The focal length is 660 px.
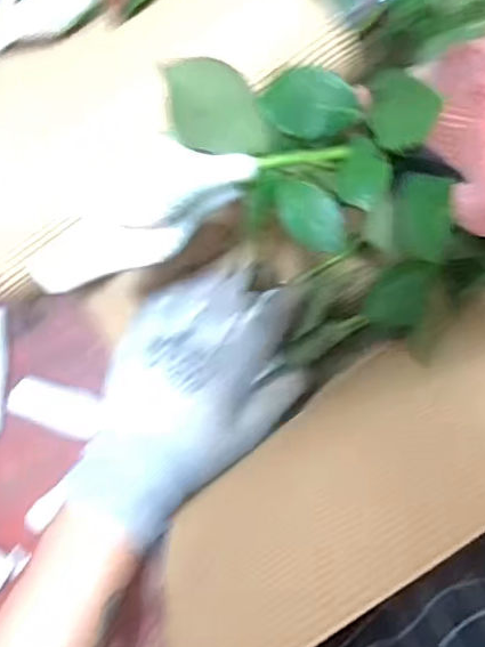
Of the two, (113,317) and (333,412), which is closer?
(333,412)

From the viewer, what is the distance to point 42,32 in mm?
458

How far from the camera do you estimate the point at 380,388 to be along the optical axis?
0.364 metres

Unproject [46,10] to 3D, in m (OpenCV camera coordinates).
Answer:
(-0.140, -0.222, 0.451)

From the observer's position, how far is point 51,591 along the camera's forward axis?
1.107 feet

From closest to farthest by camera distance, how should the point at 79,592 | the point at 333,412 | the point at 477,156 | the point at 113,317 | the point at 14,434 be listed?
1. the point at 477,156
2. the point at 79,592
3. the point at 333,412
4. the point at 113,317
5. the point at 14,434

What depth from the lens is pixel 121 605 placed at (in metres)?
0.343

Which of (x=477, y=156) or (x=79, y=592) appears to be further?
(x=79, y=592)

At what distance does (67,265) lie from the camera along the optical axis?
0.260m

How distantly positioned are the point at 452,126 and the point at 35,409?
390 millimetres

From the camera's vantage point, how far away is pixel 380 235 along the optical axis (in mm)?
314

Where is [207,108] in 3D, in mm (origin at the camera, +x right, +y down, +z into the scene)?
(-12, -75, 227)

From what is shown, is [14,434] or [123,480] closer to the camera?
[123,480]

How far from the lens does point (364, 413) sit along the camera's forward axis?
360 millimetres

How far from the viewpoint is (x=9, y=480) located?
517 millimetres

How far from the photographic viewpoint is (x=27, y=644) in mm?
329

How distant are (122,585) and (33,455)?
0.659 feet

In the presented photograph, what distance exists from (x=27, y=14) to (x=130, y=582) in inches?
14.89

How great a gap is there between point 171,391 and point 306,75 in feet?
0.635

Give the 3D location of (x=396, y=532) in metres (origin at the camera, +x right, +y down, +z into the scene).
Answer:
(0.071, 0.095, 0.317)

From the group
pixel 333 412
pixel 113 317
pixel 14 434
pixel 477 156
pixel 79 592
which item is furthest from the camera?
pixel 14 434

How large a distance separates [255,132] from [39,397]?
13.19 inches

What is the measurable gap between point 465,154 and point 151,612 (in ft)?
0.870
